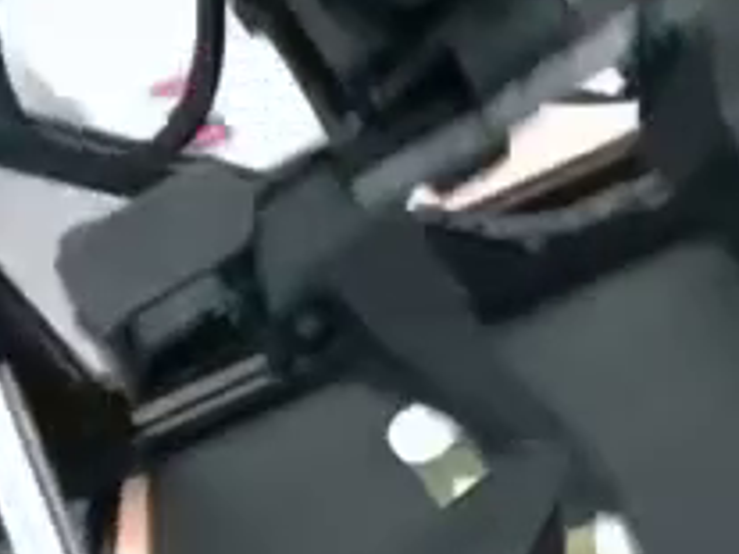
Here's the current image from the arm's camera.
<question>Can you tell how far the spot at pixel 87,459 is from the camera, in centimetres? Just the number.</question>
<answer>59.3</answer>
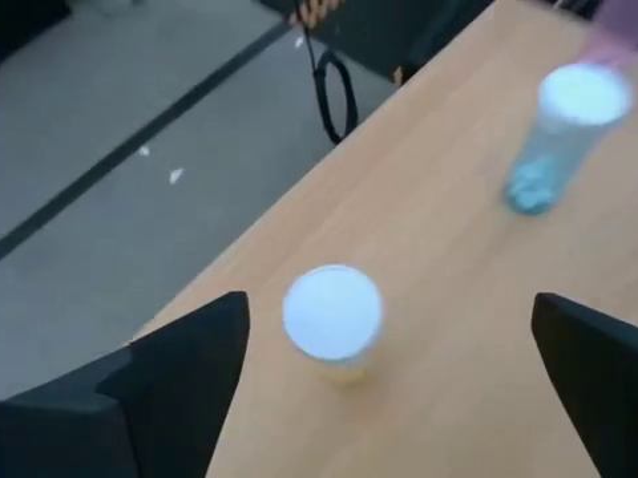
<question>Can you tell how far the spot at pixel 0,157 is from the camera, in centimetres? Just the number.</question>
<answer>161.9</answer>
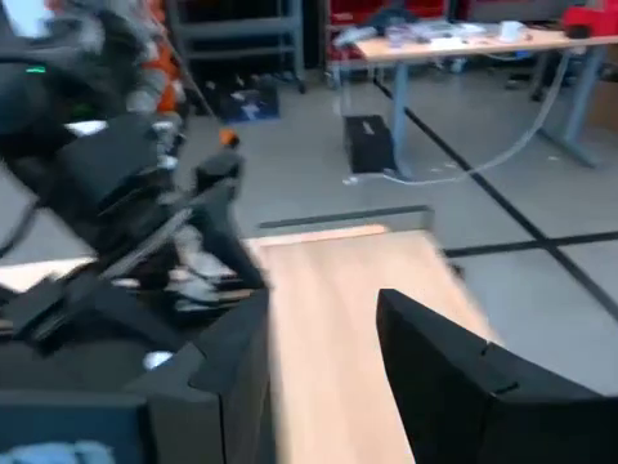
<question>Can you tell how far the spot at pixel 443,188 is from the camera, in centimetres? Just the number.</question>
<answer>255.4</answer>
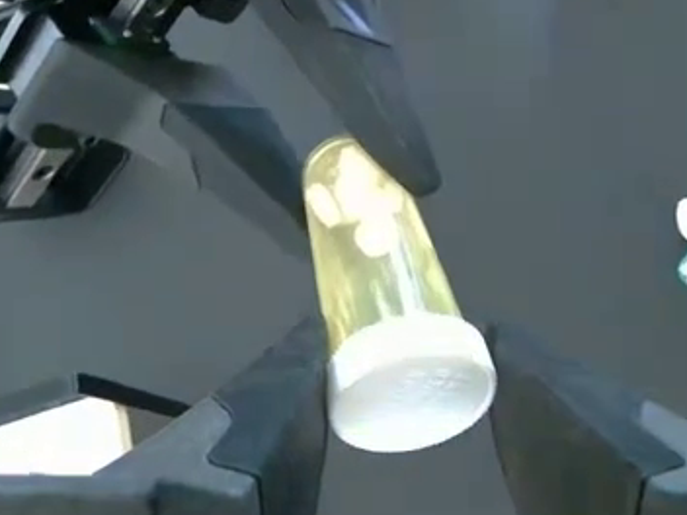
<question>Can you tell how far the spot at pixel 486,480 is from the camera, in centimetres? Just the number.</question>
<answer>40.4</answer>
